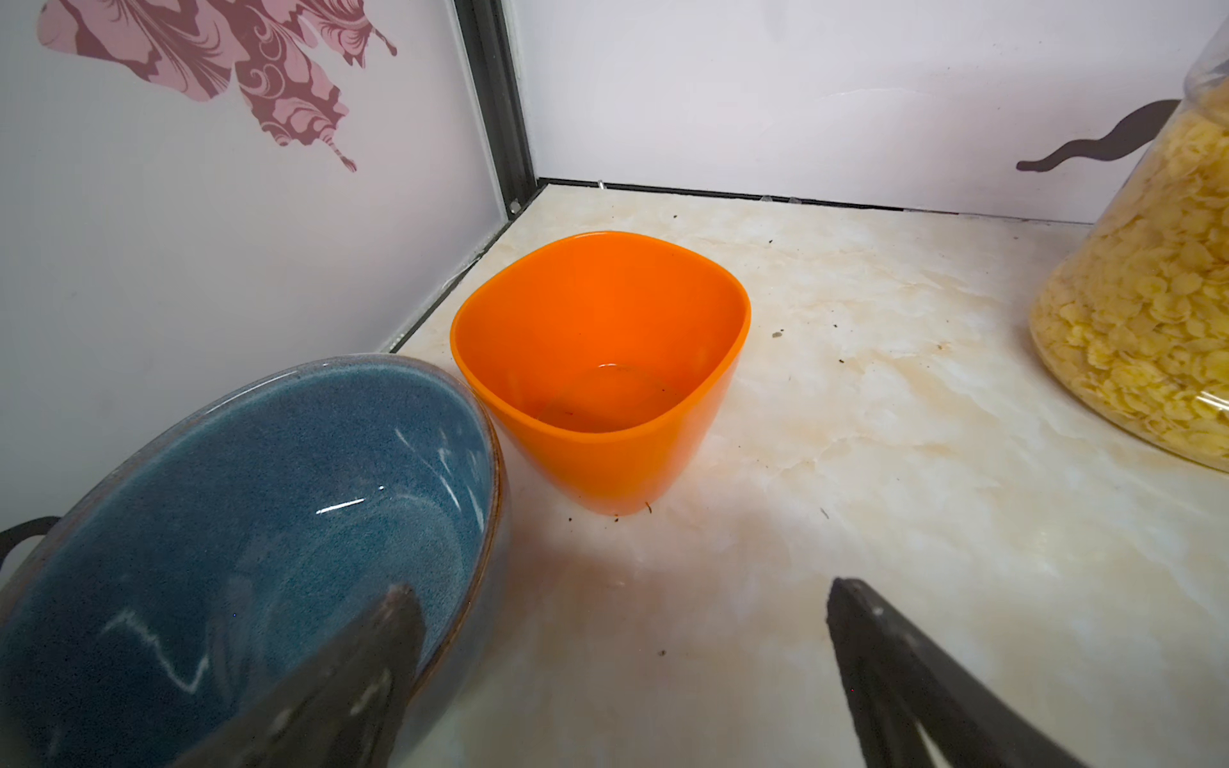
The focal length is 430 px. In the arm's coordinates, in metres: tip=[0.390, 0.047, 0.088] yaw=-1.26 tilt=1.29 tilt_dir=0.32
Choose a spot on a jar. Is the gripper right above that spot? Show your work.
Jar: at (1120, 363)
Where the gripper would land: (629, 702)
Error right in the image ~ 0.229 m
Error up in the image ~ 0.109 m
Image right, in the arm's axes = (cos(yaw), sin(yaw)) = (cos(-1.26), sin(-1.26)) = (0.306, -0.952)
Image up, in the arm's axes = (-sin(yaw), cos(yaw)) = (0.952, 0.306)
Move = error right * image right + error up * image up = 0.229 * (0.306, -0.952) + 0.109 * (0.952, 0.306) = (0.174, -0.185) m
Goal = tip + move = (0.390, 0.047) + (0.174, -0.185) = (0.564, -0.138) m
Distance to move = sqrt(0.174**2 + (-0.185)**2) = 0.254 m
Lined up (within 0.02 m)? 0.254 >= 0.02, so no
